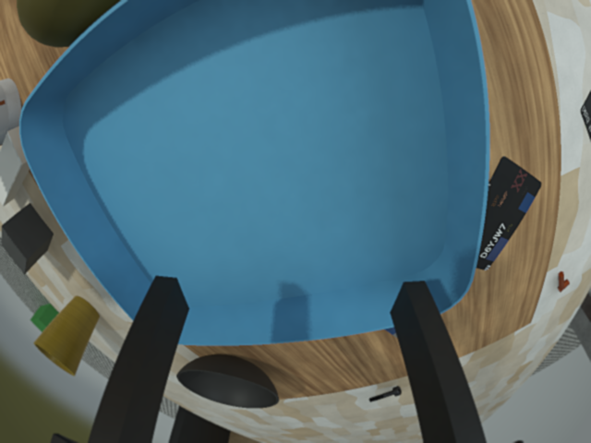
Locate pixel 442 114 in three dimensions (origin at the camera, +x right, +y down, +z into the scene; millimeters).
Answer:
(78, -56, 112)

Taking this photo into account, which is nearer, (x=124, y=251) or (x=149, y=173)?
(x=149, y=173)

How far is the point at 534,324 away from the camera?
8.75 inches

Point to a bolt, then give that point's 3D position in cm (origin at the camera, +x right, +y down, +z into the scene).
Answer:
(393, 391), at (13.9, 24.1, 28.8)

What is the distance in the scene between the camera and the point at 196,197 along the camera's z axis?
14.9cm

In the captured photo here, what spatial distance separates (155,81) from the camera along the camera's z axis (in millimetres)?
111

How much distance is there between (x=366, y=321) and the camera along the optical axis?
15.2 centimetres

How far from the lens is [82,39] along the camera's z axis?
6.4cm

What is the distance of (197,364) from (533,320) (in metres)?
0.416

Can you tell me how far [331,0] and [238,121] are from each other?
7.8 centimetres

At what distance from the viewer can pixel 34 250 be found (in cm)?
15.7

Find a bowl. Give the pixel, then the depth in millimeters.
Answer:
(226, 385), 283 millimeters

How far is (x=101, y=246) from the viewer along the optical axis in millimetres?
152

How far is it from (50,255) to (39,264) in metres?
0.061

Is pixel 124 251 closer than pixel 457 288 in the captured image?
No

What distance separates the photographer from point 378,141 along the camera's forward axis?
124 millimetres

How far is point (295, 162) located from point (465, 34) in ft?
0.341

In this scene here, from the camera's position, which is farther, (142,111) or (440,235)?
(440,235)

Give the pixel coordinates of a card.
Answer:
(505, 208)

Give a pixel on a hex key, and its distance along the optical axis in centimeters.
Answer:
(560, 281), 17.0 centimeters

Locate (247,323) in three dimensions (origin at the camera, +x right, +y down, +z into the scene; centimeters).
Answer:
(-3.6, 7.6, 17.8)

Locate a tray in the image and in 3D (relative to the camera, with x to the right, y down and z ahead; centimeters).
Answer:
(270, 159), at (-1.4, -3.3, 13.3)

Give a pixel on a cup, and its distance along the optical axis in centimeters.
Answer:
(68, 334), 19.4 centimeters
